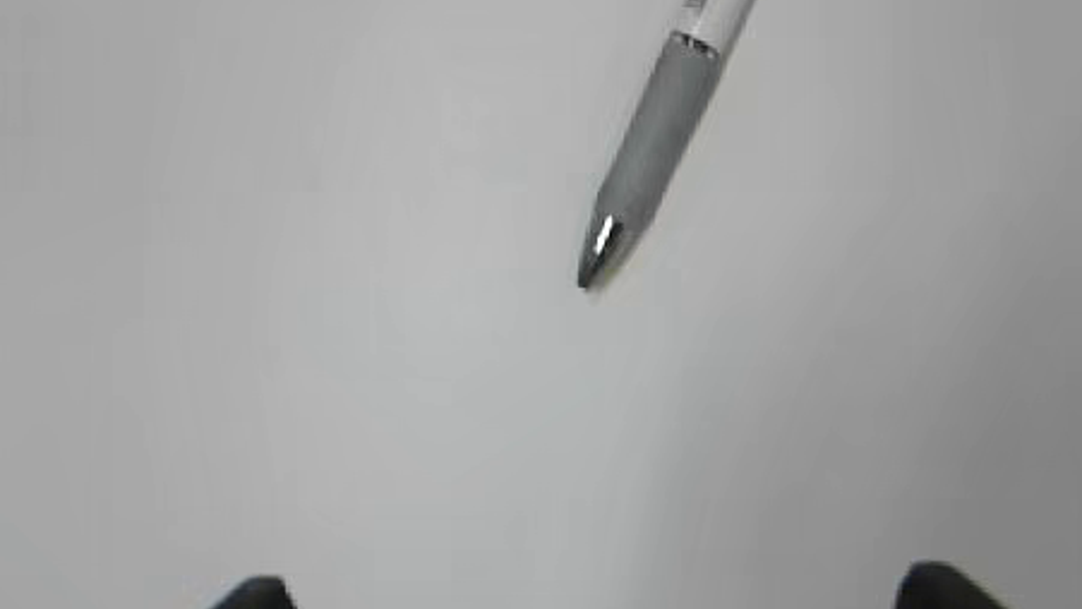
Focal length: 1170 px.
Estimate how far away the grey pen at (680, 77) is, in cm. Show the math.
Actual size ≈ 1.3 cm
Opposite edges: (655, 65), (711, 92)
Size in pixels = sqrt((711 - 655)^2 + (92 - 65)^2) = 62 px
Distance = focal length * actual size / size in pixels = 1170 * 1.3 / 62 = 24.5 cm
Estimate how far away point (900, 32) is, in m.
0.24
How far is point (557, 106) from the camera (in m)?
0.25
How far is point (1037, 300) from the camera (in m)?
0.24
